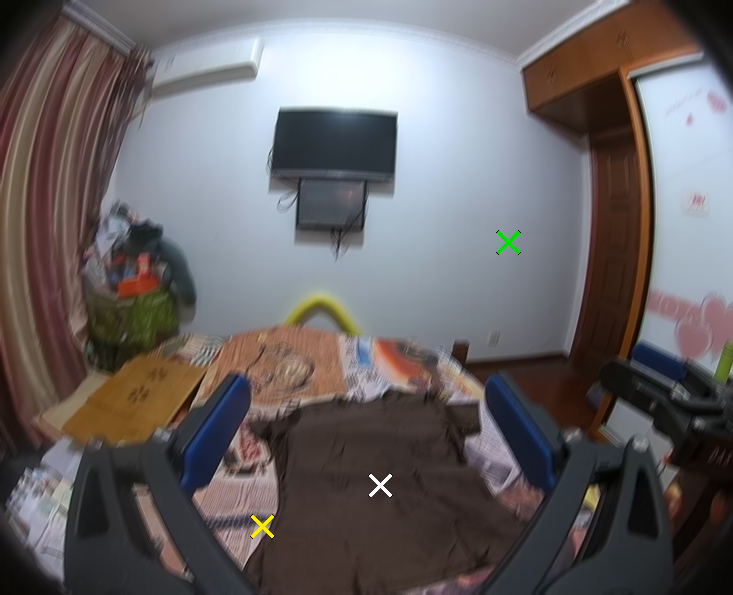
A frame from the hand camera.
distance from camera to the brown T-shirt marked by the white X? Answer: It's about 13.6 in away.
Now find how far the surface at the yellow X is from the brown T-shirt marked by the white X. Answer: Just about 7.2 in.
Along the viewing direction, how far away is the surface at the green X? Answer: Estimated at 70.0 in.
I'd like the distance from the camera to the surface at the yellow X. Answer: It's 9.5 in away.
